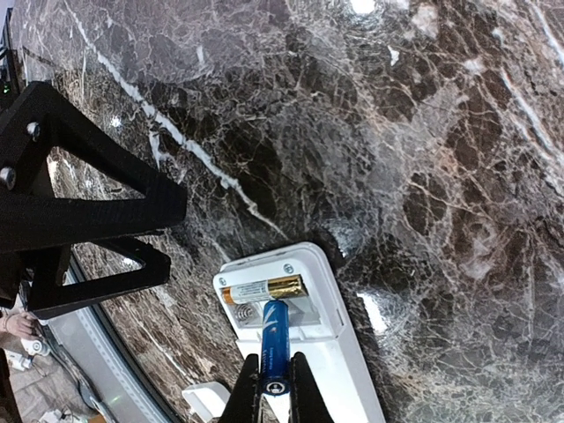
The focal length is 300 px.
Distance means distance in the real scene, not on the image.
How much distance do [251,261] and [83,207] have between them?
69 mm

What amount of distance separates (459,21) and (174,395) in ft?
1.07

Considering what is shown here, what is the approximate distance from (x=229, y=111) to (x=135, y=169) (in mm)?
44

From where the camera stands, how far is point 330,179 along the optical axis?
0.10 m

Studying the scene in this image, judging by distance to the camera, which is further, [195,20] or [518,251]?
[195,20]

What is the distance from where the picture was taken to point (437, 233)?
0.290 feet

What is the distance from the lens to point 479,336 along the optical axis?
0.285 feet

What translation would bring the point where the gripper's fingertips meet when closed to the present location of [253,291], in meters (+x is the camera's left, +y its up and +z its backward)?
(0.009, 0.020, -0.027)

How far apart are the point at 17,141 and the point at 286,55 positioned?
0.10 meters

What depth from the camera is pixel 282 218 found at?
0.12m

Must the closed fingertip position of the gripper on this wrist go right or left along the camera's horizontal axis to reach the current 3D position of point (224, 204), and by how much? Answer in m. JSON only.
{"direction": "left", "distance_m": 0.022}

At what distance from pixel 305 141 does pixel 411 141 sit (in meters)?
0.04

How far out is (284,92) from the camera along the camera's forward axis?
0.339ft

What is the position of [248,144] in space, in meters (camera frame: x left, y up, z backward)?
(0.010, 0.027, -0.117)

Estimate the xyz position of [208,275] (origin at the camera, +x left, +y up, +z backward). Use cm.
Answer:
(3.4, -3.3, -15.4)

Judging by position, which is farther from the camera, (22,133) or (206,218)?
(206,218)

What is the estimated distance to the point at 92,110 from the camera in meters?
0.18

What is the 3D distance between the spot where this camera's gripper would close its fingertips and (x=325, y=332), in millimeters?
23

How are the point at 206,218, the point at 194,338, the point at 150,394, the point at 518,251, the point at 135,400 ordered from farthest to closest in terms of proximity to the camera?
1. the point at 135,400
2. the point at 150,394
3. the point at 194,338
4. the point at 206,218
5. the point at 518,251

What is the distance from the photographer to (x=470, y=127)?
0.07 metres

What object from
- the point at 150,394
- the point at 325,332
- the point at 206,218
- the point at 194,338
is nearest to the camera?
the point at 325,332

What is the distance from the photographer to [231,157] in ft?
0.41

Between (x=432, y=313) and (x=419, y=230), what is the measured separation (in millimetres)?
33

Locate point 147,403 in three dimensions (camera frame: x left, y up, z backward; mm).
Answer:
(151, -228, -290)

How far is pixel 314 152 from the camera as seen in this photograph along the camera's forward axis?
0.341ft

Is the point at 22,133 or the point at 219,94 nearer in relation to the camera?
the point at 22,133

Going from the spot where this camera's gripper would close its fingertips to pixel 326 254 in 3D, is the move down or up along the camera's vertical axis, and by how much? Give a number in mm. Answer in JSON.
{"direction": "up", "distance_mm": 36}
